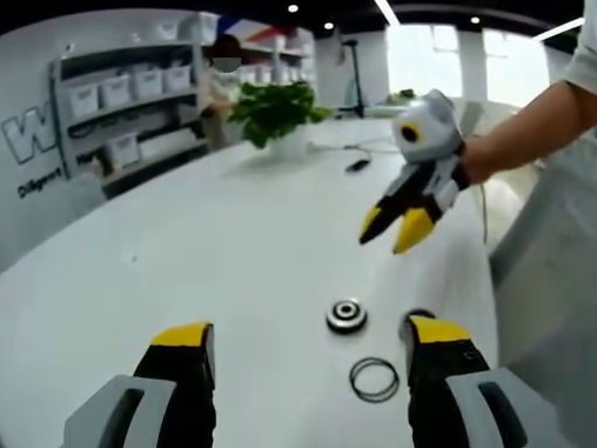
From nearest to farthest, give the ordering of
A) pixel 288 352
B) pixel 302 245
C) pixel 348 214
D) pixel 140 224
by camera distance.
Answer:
pixel 288 352 → pixel 302 245 → pixel 348 214 → pixel 140 224

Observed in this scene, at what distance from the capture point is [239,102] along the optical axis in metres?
0.80

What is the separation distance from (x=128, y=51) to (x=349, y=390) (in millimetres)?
2580

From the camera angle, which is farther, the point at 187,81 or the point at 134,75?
the point at 187,81

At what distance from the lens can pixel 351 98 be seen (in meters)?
1.96

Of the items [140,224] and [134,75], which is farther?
[134,75]

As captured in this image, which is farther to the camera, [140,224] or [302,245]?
[140,224]

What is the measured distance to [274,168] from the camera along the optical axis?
82.9 cm

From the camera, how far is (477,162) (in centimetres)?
24.8

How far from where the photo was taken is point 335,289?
308mm

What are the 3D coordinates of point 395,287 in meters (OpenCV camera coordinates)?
(0.122, 0.082, 0.293)

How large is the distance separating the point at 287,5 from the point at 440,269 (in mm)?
5070

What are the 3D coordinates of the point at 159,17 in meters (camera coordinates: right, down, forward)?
(-1.736, -2.455, 1.879)

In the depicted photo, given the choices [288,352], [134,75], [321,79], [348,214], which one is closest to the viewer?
[288,352]

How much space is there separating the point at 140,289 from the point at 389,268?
386 millimetres

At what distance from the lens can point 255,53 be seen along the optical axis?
112.03 inches

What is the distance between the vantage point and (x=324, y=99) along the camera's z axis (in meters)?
4.64

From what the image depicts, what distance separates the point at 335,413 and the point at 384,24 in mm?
5577

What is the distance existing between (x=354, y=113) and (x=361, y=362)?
2176 millimetres

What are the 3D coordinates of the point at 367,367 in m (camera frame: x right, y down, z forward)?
(0.064, 0.139, 0.206)

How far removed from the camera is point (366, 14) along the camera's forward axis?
346.5 cm

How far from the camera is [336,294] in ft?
0.99

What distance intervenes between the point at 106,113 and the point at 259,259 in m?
2.07
